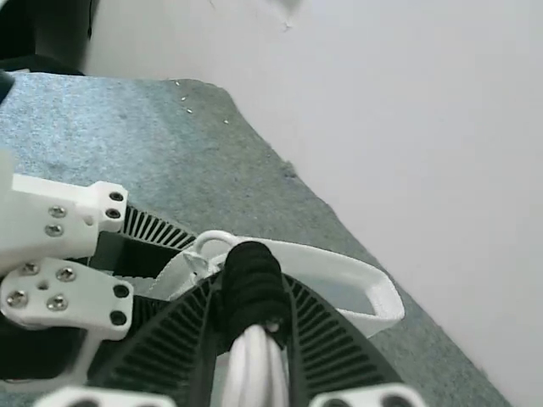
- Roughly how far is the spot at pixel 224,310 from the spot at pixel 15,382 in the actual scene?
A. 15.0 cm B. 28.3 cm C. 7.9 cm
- C
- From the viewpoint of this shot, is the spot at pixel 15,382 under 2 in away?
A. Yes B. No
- B
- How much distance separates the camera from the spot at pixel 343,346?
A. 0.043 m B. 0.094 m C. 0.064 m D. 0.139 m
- B
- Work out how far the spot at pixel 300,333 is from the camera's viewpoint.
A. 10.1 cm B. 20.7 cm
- A
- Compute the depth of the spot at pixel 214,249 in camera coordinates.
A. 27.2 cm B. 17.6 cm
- B
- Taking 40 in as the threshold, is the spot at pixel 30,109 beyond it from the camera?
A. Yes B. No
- B
